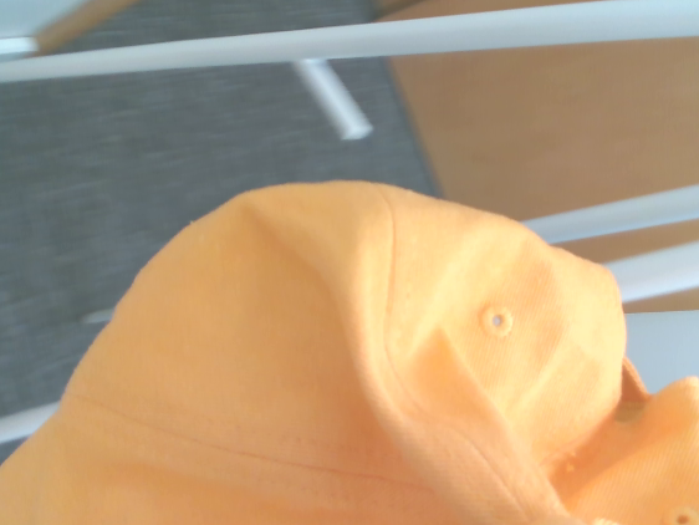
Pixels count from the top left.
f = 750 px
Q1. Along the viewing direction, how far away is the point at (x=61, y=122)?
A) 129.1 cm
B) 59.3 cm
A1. A)

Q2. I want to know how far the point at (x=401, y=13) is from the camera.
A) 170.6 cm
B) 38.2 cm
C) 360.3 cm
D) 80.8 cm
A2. A)

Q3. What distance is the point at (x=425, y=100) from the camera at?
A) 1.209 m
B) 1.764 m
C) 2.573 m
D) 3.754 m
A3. B)

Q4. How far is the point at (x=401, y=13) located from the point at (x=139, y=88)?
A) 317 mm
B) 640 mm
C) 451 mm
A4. B)

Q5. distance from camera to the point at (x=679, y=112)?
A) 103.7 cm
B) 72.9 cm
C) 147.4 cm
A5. C)

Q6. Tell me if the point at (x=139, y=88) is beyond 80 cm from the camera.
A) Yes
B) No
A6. A)

